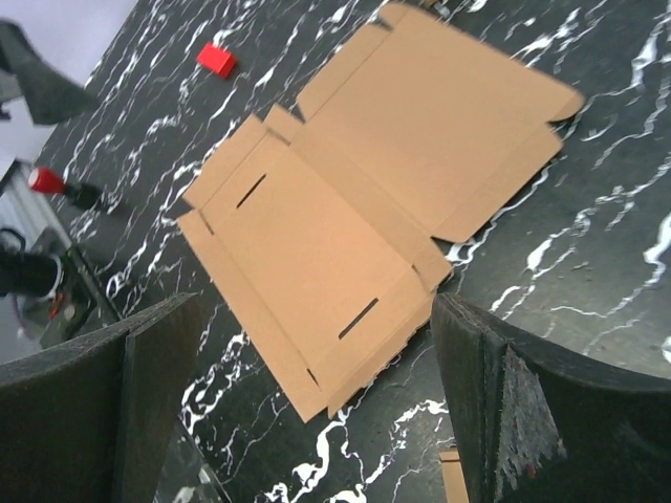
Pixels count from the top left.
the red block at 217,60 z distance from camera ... 526 millimeters
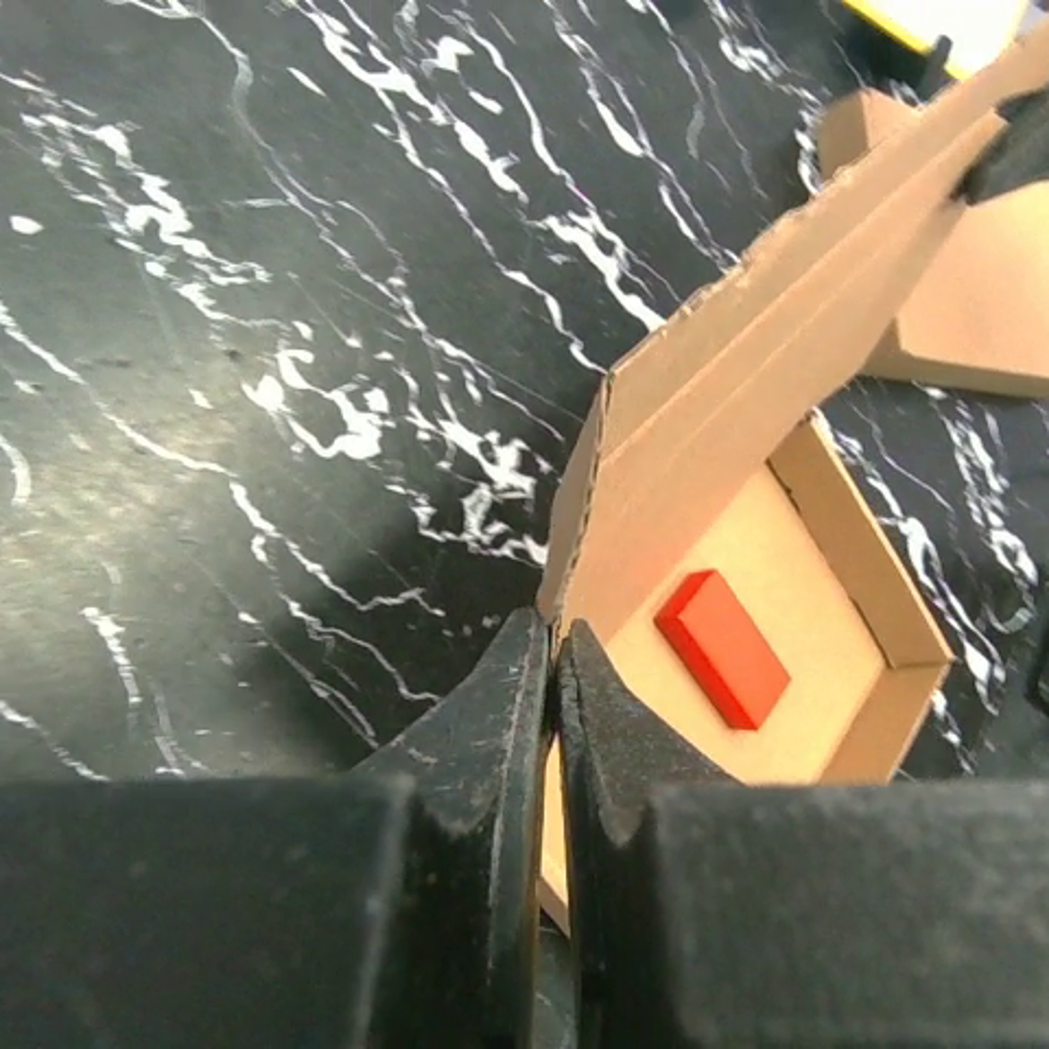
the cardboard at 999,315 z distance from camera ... 452 millimeters
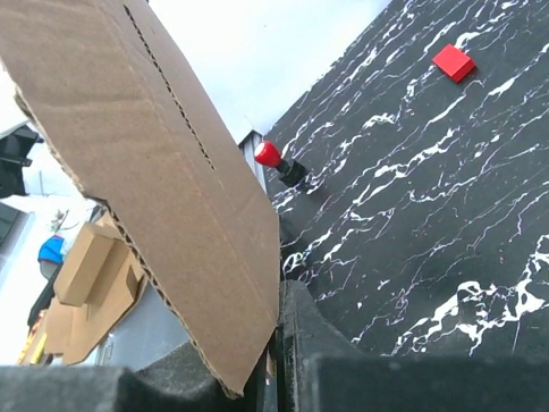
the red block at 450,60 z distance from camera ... 536 millimeters
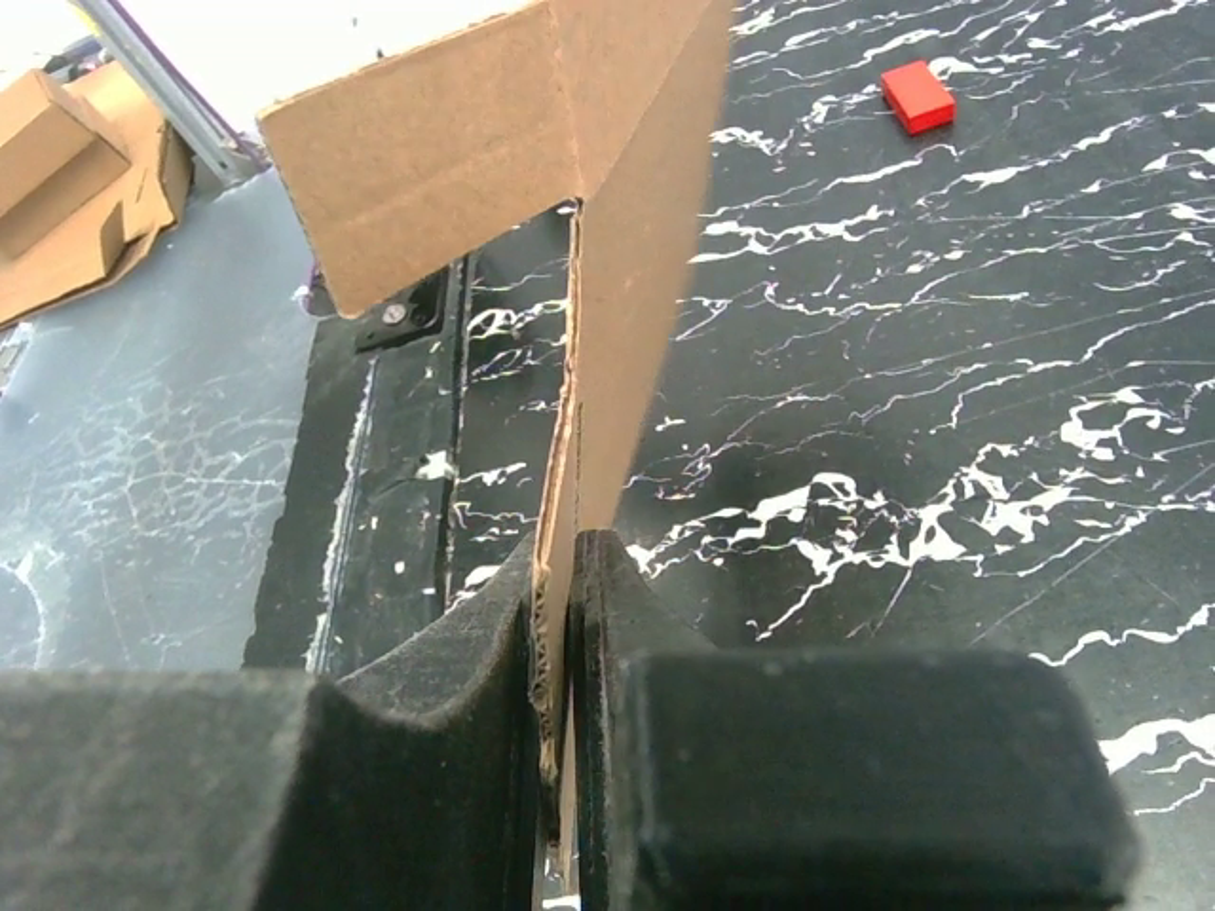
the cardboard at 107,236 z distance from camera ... 756 millimeters
